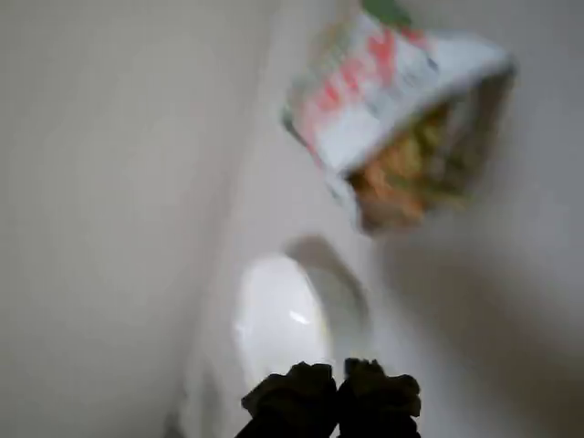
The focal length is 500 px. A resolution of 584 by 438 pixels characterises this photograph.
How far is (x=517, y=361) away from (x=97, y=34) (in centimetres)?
45.6

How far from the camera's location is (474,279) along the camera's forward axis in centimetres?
24.3

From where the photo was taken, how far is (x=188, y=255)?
584 mm

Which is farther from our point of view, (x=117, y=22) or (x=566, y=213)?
(x=117, y=22)

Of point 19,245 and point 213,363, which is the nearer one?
point 19,245

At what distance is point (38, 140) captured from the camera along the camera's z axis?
1.412ft

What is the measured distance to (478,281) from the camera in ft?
0.788

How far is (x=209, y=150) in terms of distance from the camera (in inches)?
21.34

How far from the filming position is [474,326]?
0.795ft

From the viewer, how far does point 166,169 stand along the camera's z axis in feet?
1.721

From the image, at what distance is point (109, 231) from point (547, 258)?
0.469 m

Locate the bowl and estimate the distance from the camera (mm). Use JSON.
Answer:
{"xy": [275, 319], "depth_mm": 325}

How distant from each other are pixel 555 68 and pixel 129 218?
471 mm

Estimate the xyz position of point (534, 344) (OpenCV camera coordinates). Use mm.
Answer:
(96, 60, 208)

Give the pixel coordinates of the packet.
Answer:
(392, 82)

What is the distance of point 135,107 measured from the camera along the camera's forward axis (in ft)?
1.562

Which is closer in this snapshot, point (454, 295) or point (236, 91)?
point (454, 295)

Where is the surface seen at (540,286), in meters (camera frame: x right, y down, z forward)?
(0.096, 0.032, 0.206)

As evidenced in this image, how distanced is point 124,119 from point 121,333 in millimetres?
276
